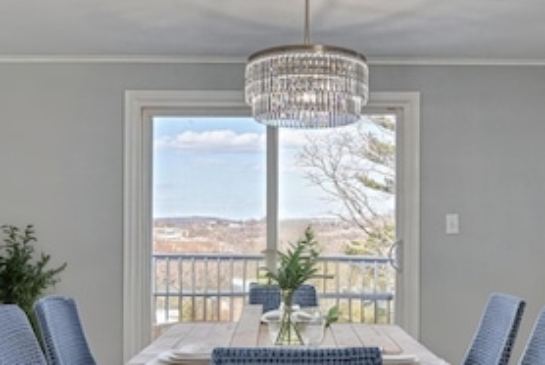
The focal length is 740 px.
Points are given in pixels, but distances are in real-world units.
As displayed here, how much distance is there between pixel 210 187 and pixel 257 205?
322 mm

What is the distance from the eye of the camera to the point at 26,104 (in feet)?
15.6

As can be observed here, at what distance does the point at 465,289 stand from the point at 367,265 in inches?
25.0

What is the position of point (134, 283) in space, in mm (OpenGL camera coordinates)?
(-860, -635, -4659)

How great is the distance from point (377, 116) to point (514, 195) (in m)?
1.00

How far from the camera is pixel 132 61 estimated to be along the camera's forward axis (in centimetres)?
474

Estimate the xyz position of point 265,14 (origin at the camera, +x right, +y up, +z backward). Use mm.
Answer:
(-29, 820, -3689)

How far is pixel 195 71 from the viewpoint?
472 cm

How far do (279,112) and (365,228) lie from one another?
6.22 feet

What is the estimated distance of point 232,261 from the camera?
476cm

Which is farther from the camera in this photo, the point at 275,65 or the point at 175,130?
the point at 175,130

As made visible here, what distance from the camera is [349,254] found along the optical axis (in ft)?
15.5

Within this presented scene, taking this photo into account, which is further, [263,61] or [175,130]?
[175,130]

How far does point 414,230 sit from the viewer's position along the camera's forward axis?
15.1 feet

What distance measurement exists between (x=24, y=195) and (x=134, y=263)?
0.81 m

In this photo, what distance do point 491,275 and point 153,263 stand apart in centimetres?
215

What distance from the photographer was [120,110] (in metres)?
4.72

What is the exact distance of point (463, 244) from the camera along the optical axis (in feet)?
15.1

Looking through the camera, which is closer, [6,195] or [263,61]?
[263,61]

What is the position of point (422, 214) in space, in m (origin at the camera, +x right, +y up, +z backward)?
(0.95, -0.21, -4.63)

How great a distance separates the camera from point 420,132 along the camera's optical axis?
4.64m
